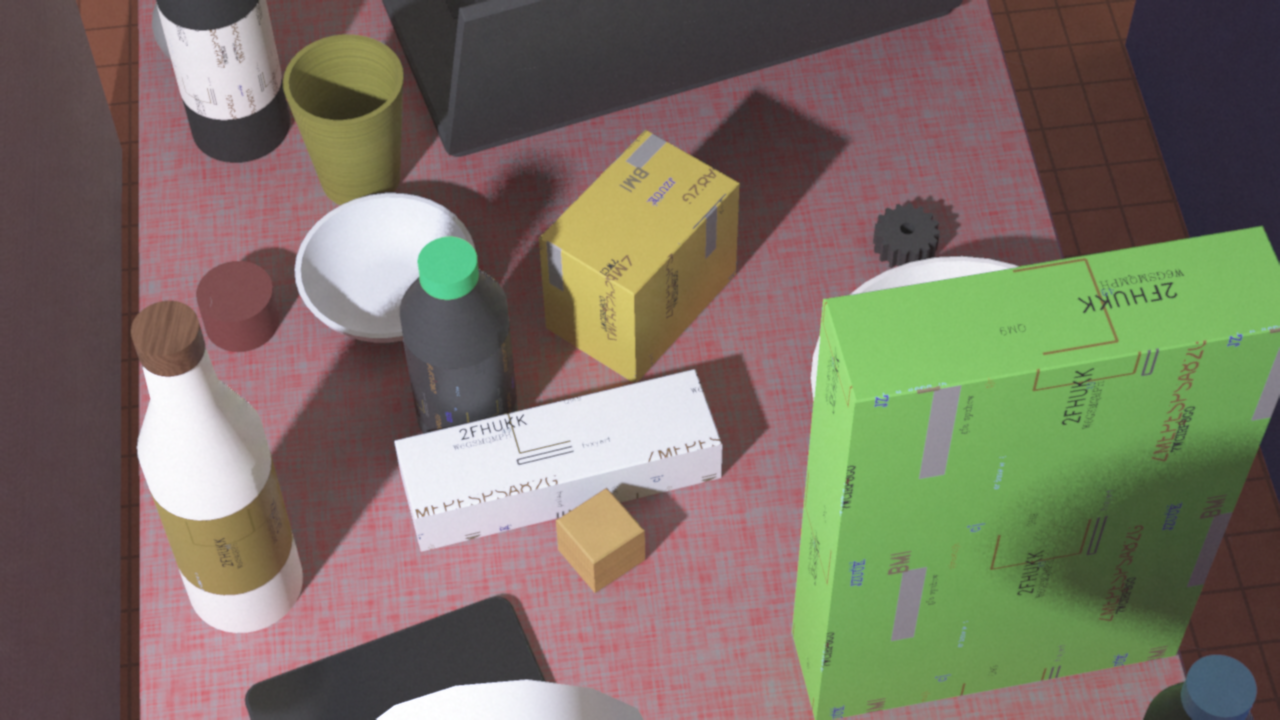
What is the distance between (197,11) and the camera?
49.07 inches

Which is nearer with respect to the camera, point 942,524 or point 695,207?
point 942,524

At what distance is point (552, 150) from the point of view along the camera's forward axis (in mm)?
1357

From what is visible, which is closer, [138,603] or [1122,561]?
[1122,561]

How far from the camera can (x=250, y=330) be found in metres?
1.262

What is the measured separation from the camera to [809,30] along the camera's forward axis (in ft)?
4.437

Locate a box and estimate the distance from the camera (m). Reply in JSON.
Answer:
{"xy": [639, 255], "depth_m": 1.204}

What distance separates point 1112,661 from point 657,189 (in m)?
0.346

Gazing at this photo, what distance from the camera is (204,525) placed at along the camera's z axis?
3.557ft

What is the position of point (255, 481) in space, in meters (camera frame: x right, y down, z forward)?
(-0.183, 0.058, 1.079)

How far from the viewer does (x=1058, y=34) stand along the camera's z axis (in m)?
2.325

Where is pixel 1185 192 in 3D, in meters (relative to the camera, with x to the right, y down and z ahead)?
(0.523, -0.161, 2.171)

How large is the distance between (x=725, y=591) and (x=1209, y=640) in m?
0.872

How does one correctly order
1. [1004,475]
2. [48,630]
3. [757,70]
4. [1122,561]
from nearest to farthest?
[1004,475] < [1122,561] < [757,70] < [48,630]

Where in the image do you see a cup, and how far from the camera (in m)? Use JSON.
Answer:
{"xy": [348, 93], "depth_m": 1.323}

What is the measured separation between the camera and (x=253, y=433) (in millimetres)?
1069

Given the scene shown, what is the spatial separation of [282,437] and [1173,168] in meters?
1.217

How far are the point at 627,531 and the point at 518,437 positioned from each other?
81 millimetres

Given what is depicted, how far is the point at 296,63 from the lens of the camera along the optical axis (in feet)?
4.209
